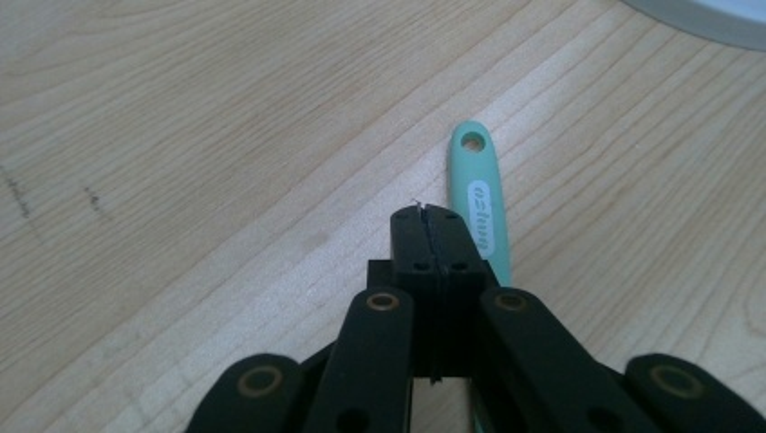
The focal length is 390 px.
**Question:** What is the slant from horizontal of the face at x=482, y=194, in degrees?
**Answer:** 4 deg

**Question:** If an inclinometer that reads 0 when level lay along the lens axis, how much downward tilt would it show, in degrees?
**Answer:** 77 deg

